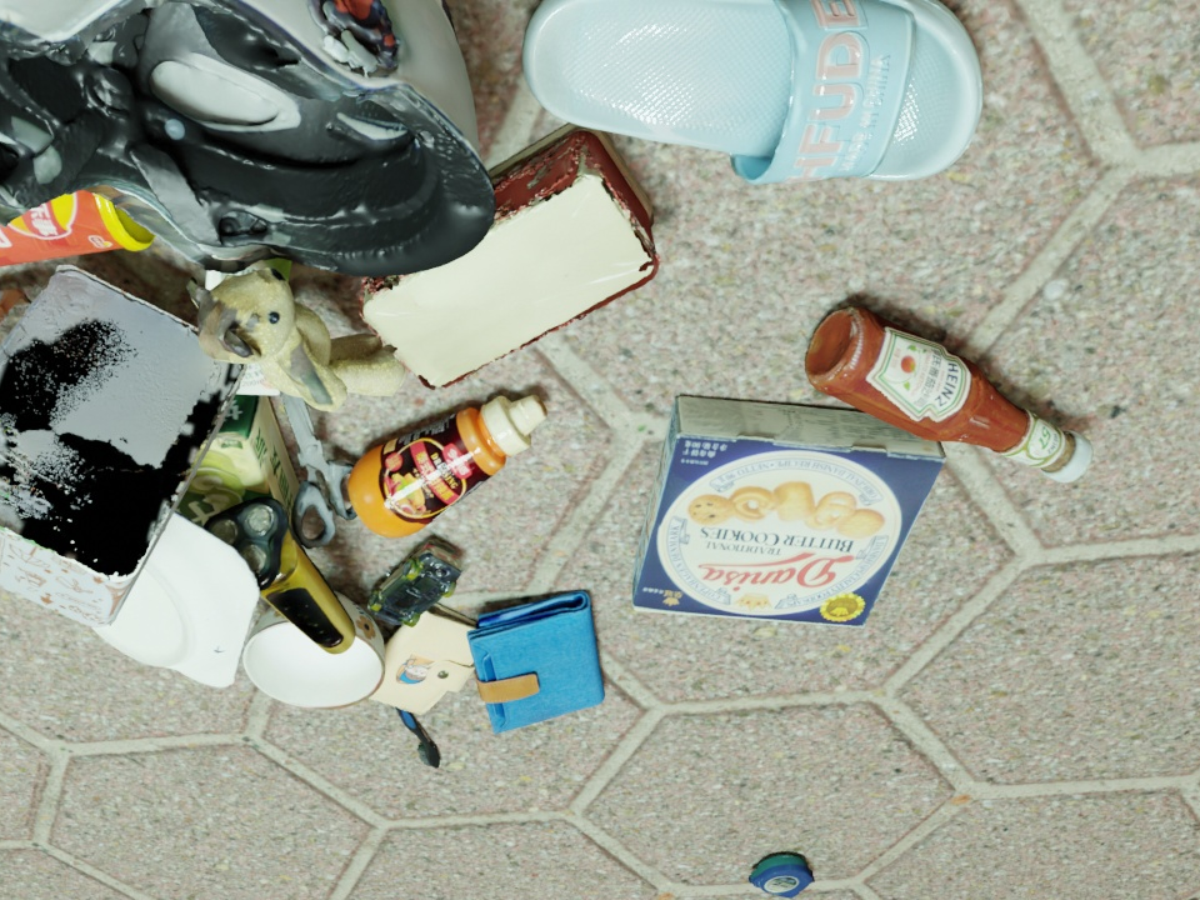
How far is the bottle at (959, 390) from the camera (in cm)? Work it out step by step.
Opposite edges: (812, 336), (1088, 467)
True size ≈ 19.8 cm
Size in pixels = √((1088 − 812)² + (467 − 336)²) = 306 px
Focal length ≈ 1150 px
Distance from the camera = focal length × true size ÷ size in pixels = 1150 × 19.8 ÷ 306 = 74.4 cm
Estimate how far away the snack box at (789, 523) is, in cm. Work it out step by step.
Opposite edges: (652, 503), (924, 503)
True size ≈ 19.6 cm
Size in pixels = 924 − 652 = 272 px
Distance from the camera = focal length × true size ÷ size in pixels = 1150 × 19.6 ÷ 272 = 82.9 cm
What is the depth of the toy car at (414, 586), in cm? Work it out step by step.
Opposite edges: (379, 619), (457, 550)
True size ≈ 8.2 cm
Size in pixels = √((457 − 379)² + (619 − 550)²) = 104 px
Distance from the camera = focal length × true size ÷ size in pixels = 1150 × 8.2 ÷ 104 = 90.7 cm
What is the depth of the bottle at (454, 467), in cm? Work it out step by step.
Opposite edges: (364, 525), (537, 396)
True size ≈ 15.0 cm
Size in pixels = √((537 − 364)² + (525 − 396)²) = 216 px
Distance from the camera = focal length × true size ÷ size in pixels = 1150 × 15.0 ÷ 216 = 79.9 cm
